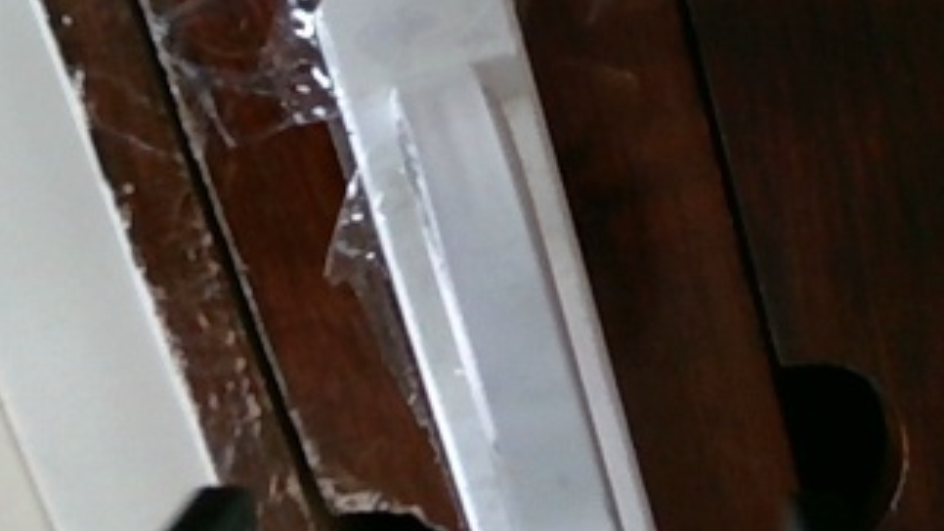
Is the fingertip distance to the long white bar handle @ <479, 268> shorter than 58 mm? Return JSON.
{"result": true}
